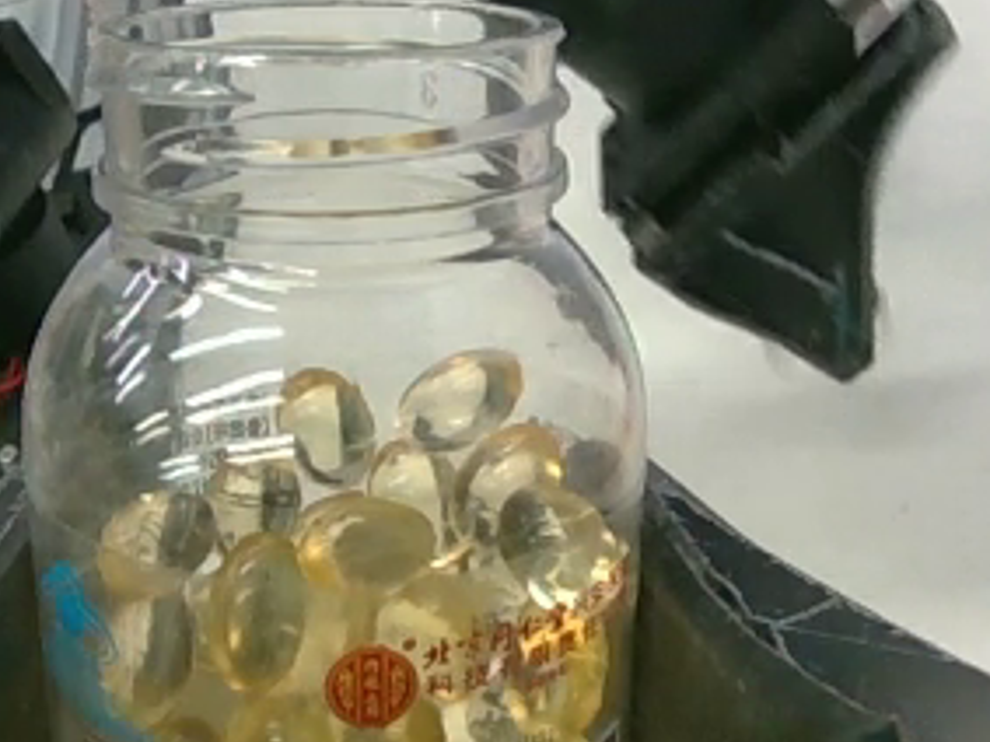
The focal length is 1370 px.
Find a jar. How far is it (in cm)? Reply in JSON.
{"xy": [337, 414], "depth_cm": 9.2}
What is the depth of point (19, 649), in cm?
10.5
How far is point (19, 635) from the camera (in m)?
0.105
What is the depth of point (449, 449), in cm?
9.4
